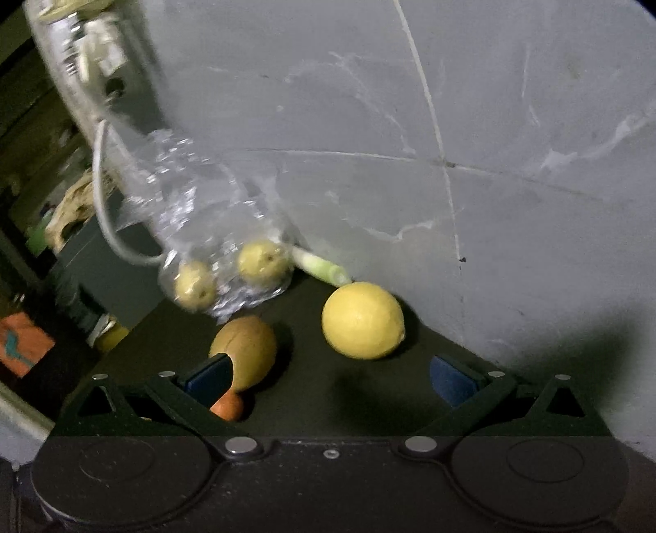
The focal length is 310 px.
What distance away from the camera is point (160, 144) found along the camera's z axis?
0.311 metres

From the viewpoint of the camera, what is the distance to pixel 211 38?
0.166m

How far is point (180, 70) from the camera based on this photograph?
0.813ft

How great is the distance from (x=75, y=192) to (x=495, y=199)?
57.88 inches

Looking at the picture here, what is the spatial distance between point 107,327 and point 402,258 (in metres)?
1.610

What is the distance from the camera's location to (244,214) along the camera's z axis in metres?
0.298

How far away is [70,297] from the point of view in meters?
1.145

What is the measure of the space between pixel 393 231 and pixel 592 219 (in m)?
0.124

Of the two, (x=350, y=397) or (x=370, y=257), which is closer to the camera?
(x=350, y=397)

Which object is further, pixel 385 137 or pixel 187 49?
pixel 187 49

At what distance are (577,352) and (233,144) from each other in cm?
33.7

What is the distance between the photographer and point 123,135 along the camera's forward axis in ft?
1.518

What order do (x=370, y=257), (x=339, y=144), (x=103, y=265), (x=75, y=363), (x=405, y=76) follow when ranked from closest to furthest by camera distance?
(x=405, y=76)
(x=339, y=144)
(x=370, y=257)
(x=103, y=265)
(x=75, y=363)

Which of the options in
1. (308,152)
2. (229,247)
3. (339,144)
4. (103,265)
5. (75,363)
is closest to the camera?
(339,144)

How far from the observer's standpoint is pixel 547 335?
133mm

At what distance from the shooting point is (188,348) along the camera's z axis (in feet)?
1.053

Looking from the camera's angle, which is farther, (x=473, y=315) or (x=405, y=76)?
(x=473, y=315)

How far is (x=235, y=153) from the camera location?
11.67 inches

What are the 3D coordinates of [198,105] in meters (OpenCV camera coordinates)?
(-0.151, -0.199, 0.280)

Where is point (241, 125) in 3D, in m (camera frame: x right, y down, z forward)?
(-0.082, -0.141, 0.243)

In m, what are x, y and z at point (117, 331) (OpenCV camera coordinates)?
(-1.110, 0.258, 1.296)

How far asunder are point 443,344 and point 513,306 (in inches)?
3.30

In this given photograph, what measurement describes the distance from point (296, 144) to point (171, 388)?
0.180 metres
